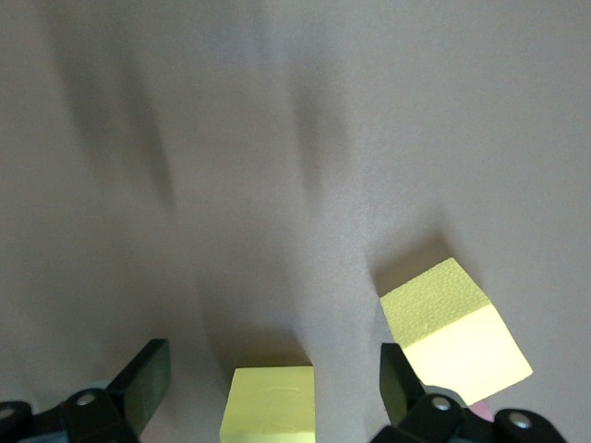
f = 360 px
Q: I need the depth offset of pixel (26, 352) relative to pixel (194, 175), please.
A: 5.2 cm.
Q: i need the depth for pixel (3, 257)
A: 25.3 cm.
Q: Depth reading at pixel (536, 280)?
A: 25.7 cm.
Q: What's the distance between pixel (3, 257) and pixel (536, 280)?
A: 38.3 cm.
Q: please estimate depth for pixel (223, 362)
A: 28.6 cm.
